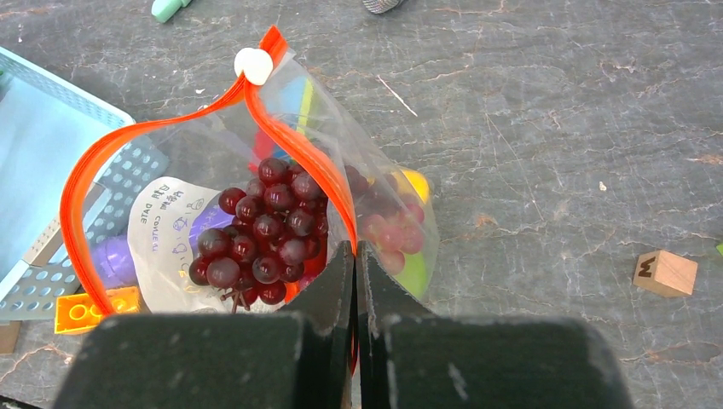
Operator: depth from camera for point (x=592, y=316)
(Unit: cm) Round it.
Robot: The depth is 33 centimeters.
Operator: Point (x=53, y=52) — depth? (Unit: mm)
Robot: I'd estimate 464 millimeters.
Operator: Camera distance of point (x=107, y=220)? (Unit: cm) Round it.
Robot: I'd say 34 centimeters.
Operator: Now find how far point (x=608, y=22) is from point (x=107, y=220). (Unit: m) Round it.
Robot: I get 0.58 meters.
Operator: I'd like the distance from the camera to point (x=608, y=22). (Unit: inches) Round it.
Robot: 17 inches or so.
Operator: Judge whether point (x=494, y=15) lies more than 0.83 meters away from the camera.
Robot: No.
